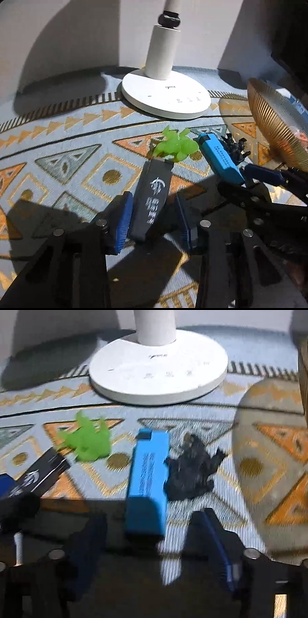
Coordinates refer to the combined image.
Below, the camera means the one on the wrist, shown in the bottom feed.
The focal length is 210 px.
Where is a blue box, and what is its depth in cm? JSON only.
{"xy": [147, 480], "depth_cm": 12.9}
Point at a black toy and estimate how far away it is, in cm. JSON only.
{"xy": [191, 470], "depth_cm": 12.6}
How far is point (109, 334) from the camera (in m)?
0.284
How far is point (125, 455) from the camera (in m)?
0.157
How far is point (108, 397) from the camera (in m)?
0.201
